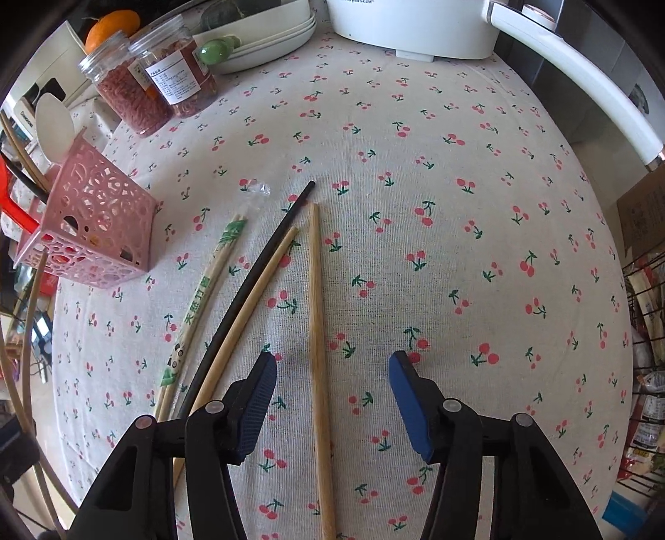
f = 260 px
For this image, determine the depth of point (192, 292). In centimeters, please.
Depth: 14.4 centimeters.

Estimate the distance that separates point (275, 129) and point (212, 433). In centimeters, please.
About 20.2 centimeters apart.

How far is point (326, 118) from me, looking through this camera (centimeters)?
About 16.6 centimeters from the camera.

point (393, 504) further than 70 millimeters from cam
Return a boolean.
true

